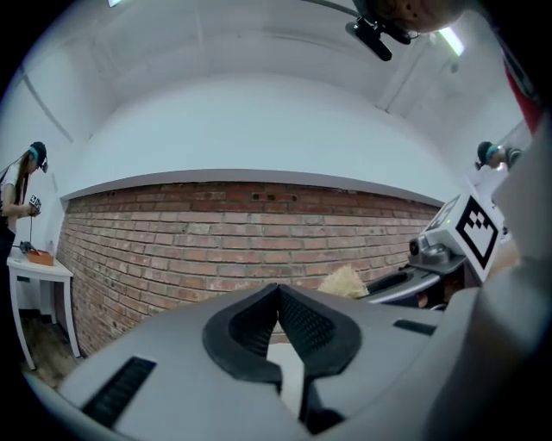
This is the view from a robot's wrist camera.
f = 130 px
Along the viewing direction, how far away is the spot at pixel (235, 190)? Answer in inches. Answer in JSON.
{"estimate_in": 25}
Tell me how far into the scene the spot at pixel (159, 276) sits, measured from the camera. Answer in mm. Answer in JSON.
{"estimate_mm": 455}
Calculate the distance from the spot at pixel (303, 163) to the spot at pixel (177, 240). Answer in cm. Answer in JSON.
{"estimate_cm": 69}
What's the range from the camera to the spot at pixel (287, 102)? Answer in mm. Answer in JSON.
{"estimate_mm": 775}
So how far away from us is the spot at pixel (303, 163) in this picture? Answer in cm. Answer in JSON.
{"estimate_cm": 56}
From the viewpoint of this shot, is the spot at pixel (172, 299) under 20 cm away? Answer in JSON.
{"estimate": false}
